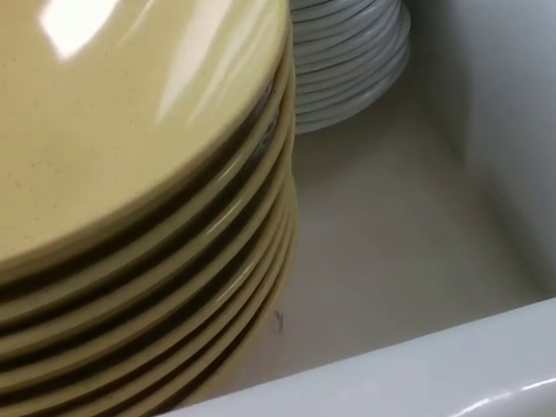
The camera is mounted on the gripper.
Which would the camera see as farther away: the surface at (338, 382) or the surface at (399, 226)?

That would be the surface at (399, 226).

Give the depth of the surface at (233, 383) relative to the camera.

About 395 mm.

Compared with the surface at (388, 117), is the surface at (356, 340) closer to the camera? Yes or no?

yes

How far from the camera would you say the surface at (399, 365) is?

That's 232 mm.

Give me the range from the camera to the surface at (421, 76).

Approximately 504 mm.

